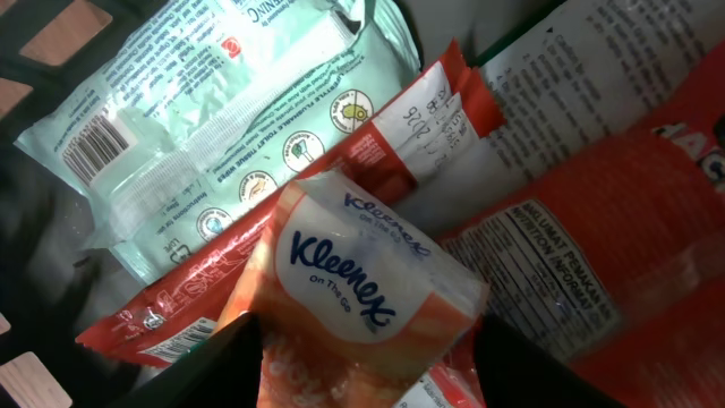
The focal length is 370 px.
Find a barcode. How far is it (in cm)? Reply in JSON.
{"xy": [99, 143], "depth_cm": 11.6}
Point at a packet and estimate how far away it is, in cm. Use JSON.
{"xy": [366, 300], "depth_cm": 8.2}
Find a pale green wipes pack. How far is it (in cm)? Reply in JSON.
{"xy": [147, 141], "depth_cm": 11.5}
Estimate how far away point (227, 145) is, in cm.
11.3
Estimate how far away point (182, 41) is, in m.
0.108
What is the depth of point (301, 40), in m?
0.109
